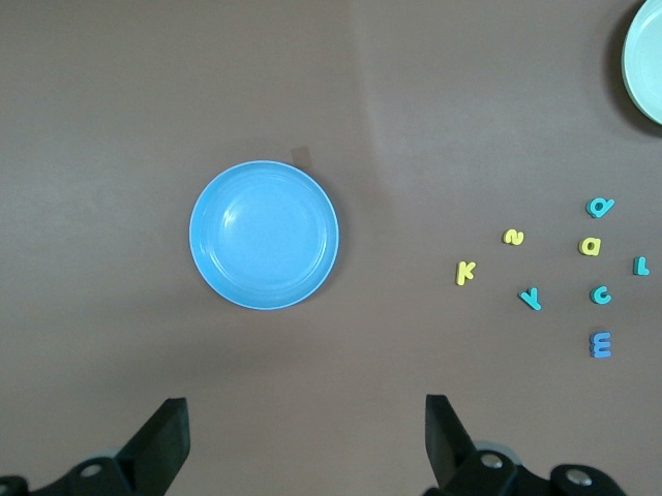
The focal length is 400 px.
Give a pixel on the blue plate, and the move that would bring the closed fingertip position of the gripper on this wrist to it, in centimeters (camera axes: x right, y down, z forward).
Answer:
(263,235), offset (-8.7, -8.6, 38.6)

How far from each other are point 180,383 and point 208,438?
0.303ft

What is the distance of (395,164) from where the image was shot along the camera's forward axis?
54.7cm

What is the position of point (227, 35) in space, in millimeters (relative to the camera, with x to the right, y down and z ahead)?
(-142, -288, 527)

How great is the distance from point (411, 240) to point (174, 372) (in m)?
0.388

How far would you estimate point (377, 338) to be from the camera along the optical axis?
572 millimetres

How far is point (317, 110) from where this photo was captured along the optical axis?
0.539 m

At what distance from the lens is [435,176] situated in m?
0.549

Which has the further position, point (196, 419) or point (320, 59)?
point (196, 419)

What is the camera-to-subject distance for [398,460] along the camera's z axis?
592 mm

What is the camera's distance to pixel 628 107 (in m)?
0.540

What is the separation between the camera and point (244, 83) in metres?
0.534

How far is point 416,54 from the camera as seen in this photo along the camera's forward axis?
20.91 inches

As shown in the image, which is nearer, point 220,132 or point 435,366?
point 220,132

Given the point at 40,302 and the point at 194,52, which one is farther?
the point at 40,302

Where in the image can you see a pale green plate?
(648, 62)

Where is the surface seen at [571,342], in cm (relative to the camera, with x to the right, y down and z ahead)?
(34.2, 13.0, 57.4)

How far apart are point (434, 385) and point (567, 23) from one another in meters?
0.528
